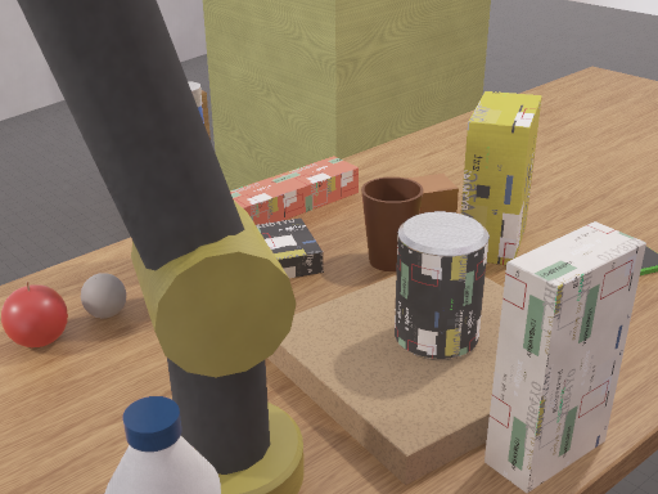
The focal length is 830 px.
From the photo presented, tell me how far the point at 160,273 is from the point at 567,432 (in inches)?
12.99

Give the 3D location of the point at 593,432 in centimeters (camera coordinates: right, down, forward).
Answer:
(20.4, 14.4, 65.8)

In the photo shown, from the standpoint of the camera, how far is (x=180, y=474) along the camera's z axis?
0.435m

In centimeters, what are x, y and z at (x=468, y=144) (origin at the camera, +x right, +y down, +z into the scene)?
(14.3, -10.5, 87.3)

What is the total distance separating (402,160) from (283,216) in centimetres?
24.4

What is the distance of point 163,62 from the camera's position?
0.454 metres

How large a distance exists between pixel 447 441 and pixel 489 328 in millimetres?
152

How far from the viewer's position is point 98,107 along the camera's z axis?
1.469 feet

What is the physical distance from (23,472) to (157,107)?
1.153ft

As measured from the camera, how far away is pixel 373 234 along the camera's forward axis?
89.7cm

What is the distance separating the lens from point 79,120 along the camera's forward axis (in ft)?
1.524

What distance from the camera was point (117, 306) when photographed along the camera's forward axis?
32.34 inches

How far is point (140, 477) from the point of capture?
430mm

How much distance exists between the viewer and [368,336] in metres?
0.754
